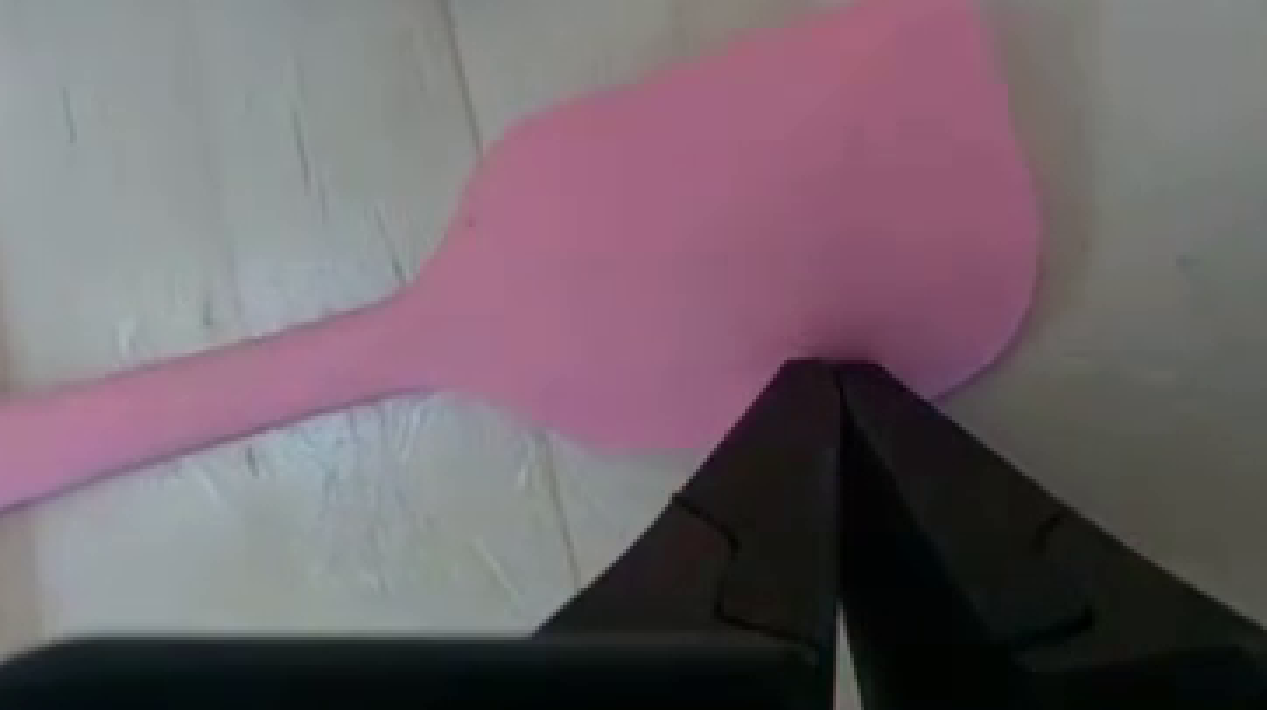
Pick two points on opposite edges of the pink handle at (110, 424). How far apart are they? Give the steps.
Real span ≈ 1.3 cm
Opposite edges: (99, 381), (123, 469)
Span in pixels = √((123 − 99)² + (469 − 381)²) = 91 px
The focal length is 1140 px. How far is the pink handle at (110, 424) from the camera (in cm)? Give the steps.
Depth = focal length × real span / span in pixels = 1140 × 1.3 / 91 = 16.3 cm
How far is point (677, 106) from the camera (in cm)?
11.8
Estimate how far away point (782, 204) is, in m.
0.113
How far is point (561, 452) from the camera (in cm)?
12.4
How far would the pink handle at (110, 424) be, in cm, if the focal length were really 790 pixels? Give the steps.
Depth = focal length × real span / span in pixels = 790 × 1.3 / 91 = 11.3 cm
